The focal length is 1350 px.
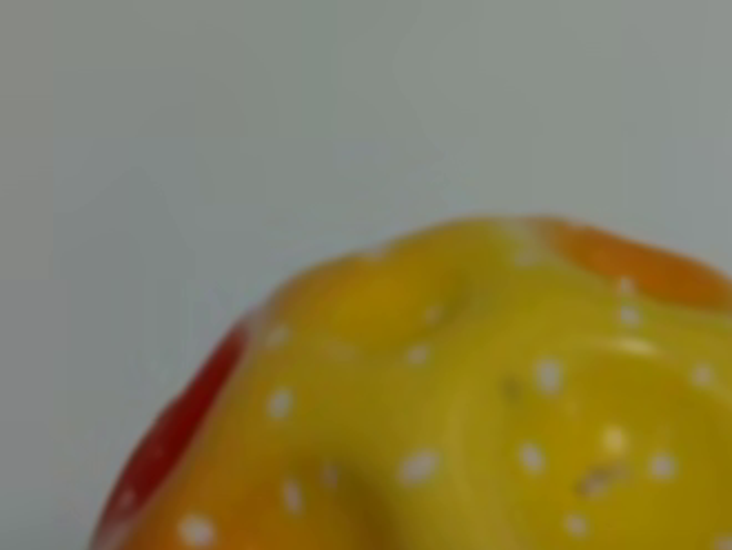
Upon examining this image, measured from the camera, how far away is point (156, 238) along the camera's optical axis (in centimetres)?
30.3

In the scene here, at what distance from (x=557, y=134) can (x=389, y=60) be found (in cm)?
4.2

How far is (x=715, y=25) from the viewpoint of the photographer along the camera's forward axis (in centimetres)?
29.5

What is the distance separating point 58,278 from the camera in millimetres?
304

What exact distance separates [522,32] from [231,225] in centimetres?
7.8

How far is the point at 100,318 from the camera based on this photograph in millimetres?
300

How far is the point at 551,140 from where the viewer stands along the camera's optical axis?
29.5 centimetres

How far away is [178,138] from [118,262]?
0.03m

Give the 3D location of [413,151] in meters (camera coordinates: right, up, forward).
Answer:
(0.011, 0.027, 0.299)

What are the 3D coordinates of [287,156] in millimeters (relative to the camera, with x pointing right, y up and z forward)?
(-18, 27, 303)

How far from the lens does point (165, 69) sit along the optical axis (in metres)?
0.31

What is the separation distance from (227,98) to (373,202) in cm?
4.2

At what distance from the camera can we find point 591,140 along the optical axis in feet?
0.96

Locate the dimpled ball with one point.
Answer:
(524, 513)

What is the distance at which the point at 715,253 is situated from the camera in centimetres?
28.4
